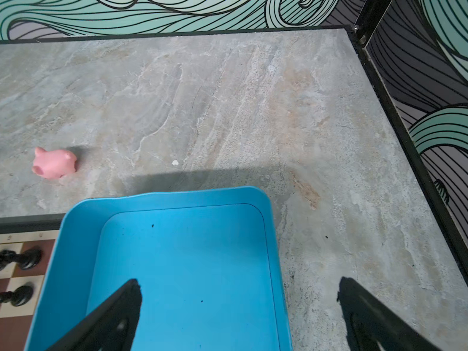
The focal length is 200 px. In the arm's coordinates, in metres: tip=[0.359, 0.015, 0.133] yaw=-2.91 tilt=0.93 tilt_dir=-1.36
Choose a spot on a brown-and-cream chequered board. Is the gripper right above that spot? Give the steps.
Brown-and-cream chequered board: pixel (8, 325)
Spot straight below the gripper: (233, 285)
Gap right in the picture ≈ -0.200 m
Gap up in the picture ≈ -0.028 m
Picture right, in the arm's axes = (cos(yaw), sin(yaw)) = (cos(-2.91), sin(-2.91)) = (-0.973, -0.230)
Picture up, in the arm's axes = (-sin(yaw), cos(yaw)) = (0.230, -0.973)
Move = gap right × picture right + gap up × picture up = -0.200 × (-0.973, -0.230) + (-0.028) × (0.230, -0.973) = (0.188, 0.073) m
New position = tip + move = (0.359, 0.015) + (0.188, 0.073) = (0.547, 0.088) m
Length of the move = √(0.188² + 0.073²) = 0.202 m
Lined up (within 0.02 m)? 0.202 ≥ 0.02, so no
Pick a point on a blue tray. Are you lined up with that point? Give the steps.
Blue tray: pixel (193, 242)
Spot straight below the gripper: (233, 285)
Gap right in the picture ≈ -0.043 m
Gap up in the picture ≈ 0.039 m
Picture right, in the arm's axes = (cos(yaw), sin(yaw)) = (cos(-2.91), sin(-2.91)) = (-0.973, -0.230)
Picture up, in the arm's axes = (-sin(yaw), cos(yaw)) = (0.230, -0.973)
Move = gap right × picture right + gap up × picture up = -0.043 × (-0.973, -0.230) + 0.039 × (0.230, -0.973) = (0.051, -0.028) m
New position = tip + move = (0.359, 0.015) + (0.051, -0.028) = (0.410, -0.013) m
Length of the move = √(0.051² + (-0.028)²) = 0.058 m
Lined up (within 0.02 m)? 0.058 ≥ 0.02, so no
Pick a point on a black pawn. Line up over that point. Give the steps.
Black pawn: pixel (21, 295)
Spot straight below the gripper: (233, 285)
Gap right in the picture ≈ -0.194 m
Gap up in the picture ≈ -0.007 m
Picture right, in the arm's axes = (cos(yaw), sin(yaw)) = (cos(-2.91), sin(-2.91)) = (-0.973, -0.230)
Picture up, in the arm's axes = (-sin(yaw), cos(yaw)) = (0.230, -0.973)
Move = gap right × picture right + gap up × picture up = -0.194 × (-0.973, -0.230) + (-0.007) × (0.230, -0.973) = (0.187, 0.051) m
New position = tip + move = (0.359, 0.015) + (0.187, 0.051) = (0.546, 0.066) m
Length of the move = √(0.187² + 0.051²) = 0.194 m
Lined up already (within 0.02 m)? 0.194 ≥ 0.02, so no
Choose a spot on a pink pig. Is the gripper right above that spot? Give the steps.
Pink pig: pixel (53, 163)
Spot straight below the gripper: (233, 285)
Gap right in the picture ≈ -0.211 m
Gap up in the picture ≈ 0.120 m
Picture right, in the arm's axes = (cos(yaw), sin(yaw)) = (cos(-2.91), sin(-2.91)) = (-0.973, -0.230)
Picture up, in the arm's axes = (-sin(yaw), cos(yaw)) = (0.230, -0.973)
Move = gap right × picture right + gap up × picture up = -0.211 × (-0.973, -0.230) + 0.120 × (0.230, -0.973) = (0.233, -0.068) m
New position = tip + move = (0.359, 0.015) + (0.233, -0.068) = (0.592, -0.053) m
Length of the move = √(0.233² + (-0.068)²) = 0.243 m
Lined up (within 0.02 m)? 0.243 ≥ 0.02, so no
